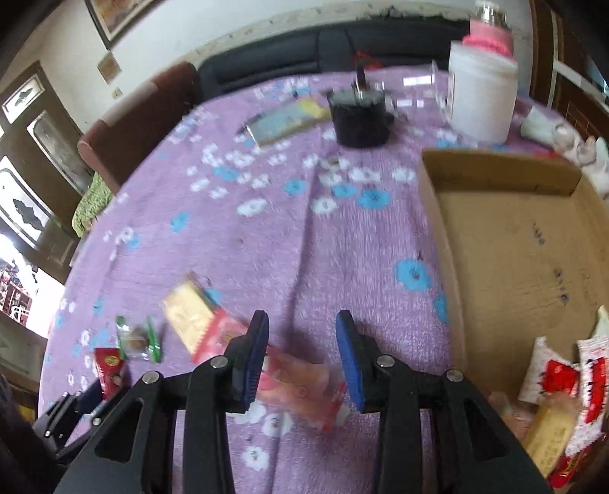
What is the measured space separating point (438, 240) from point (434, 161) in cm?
6.0

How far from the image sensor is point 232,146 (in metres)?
0.29

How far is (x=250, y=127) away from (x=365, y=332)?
31.3cm

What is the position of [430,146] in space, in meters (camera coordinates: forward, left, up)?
(0.192, -0.129, 0.110)

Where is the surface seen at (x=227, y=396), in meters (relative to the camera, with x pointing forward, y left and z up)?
(0.065, 0.025, -0.047)

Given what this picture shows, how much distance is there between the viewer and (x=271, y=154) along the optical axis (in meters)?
0.25

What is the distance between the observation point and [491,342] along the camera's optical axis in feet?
0.32

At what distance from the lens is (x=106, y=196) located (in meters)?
1.29

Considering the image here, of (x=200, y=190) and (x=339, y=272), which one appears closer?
(x=339, y=272)

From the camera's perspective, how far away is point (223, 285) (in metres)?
0.17

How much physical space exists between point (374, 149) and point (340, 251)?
12.5cm

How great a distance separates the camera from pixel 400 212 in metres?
0.16

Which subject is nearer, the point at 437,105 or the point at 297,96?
the point at 437,105

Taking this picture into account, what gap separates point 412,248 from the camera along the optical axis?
0.14m

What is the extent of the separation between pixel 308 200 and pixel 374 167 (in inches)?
2.77

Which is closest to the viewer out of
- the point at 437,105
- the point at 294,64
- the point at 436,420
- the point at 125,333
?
the point at 436,420

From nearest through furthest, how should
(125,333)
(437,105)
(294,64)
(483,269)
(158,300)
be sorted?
(483,269) → (125,333) → (158,300) → (437,105) → (294,64)

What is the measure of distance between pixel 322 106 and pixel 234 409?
0.34 metres

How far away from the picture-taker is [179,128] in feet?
1.38

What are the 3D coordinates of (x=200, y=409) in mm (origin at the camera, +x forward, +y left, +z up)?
(52, 30, -45)

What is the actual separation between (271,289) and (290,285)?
0.01 metres

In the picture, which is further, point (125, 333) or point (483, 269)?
point (125, 333)

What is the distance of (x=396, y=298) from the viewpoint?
131mm
